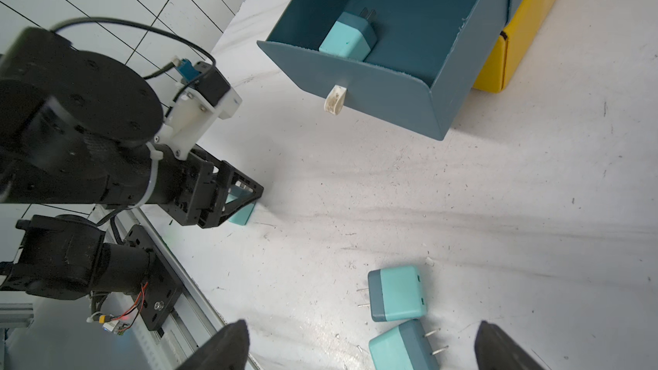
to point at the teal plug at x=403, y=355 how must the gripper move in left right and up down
The alignment correction needed for the teal plug at x=403, y=355 in the tool frame is 3.2 centimetres right and 11.5 centimetres down.
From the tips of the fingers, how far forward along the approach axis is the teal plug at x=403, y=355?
To be level with the teal plug at x=403, y=355, the gripper must still advance 6.9 centimetres.
